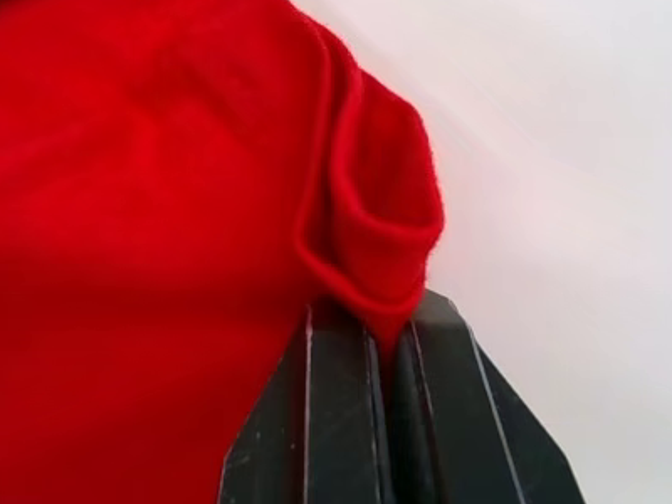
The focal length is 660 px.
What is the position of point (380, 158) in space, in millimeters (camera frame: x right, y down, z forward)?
(6, -13, 93)

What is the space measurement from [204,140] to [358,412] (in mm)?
65

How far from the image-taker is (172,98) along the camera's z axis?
0.120m

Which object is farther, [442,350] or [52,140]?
[52,140]

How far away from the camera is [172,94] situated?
0.120 m

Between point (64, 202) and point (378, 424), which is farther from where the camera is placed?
point (64, 202)

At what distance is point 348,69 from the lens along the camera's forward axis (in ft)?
0.341

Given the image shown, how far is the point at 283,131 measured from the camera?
0.351 feet

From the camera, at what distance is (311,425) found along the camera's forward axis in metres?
0.063

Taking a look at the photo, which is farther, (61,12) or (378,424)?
(61,12)

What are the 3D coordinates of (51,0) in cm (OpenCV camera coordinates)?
(-5.9, -5.2, 13.4)

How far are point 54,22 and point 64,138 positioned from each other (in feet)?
0.099

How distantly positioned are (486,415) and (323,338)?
0.061 ft

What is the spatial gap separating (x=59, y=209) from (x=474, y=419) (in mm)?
80

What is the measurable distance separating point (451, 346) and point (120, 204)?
66 mm

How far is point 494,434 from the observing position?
64 millimetres

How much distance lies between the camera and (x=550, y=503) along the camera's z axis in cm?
6.0

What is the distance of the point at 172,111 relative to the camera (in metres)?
0.119

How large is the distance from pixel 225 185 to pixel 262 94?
0.054ft

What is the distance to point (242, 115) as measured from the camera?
0.366ft

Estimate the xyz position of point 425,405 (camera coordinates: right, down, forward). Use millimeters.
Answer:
(9, 15, 66)
